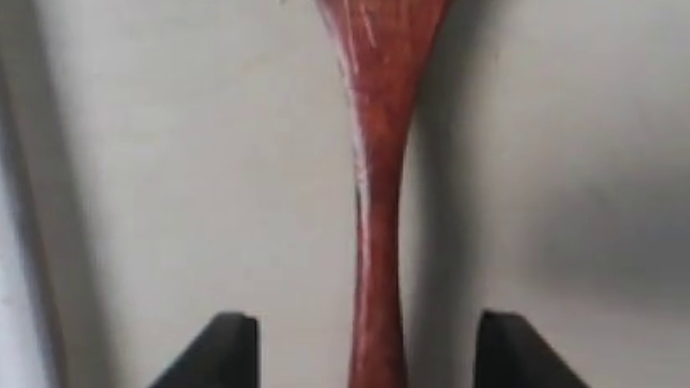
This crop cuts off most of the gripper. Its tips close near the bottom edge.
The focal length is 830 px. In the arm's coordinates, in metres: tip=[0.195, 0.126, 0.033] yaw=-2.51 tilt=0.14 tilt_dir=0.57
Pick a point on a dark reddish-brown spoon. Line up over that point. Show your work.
Dark reddish-brown spoon: pixel (380, 118)
Going straight down, the gripper lands at: (392, 275)
Gap right in the picture ≈ -0.004 m
Gap up in the picture ≈ 0.027 m
Picture right, in the arm's axes = (cos(yaw), sin(yaw)) = (cos(-2.51), sin(-2.51)) = (-0.807, -0.590)
Picture up, in the arm's axes = (-sin(yaw), cos(yaw)) = (0.590, -0.807)
Move = gap right × picture right + gap up × picture up = -0.004 × (-0.807, -0.590) + 0.027 × (0.590, -0.807) = (0.019, -0.019) m
Target = tip + move = (0.195, 0.126) + (0.019, -0.019) = (0.214, 0.107) m
Length of the move = √(0.019² + (-0.019)²) = 0.027 m
Lined up before the move (within 0.02 m)? 0.027 ≥ 0.02, so no
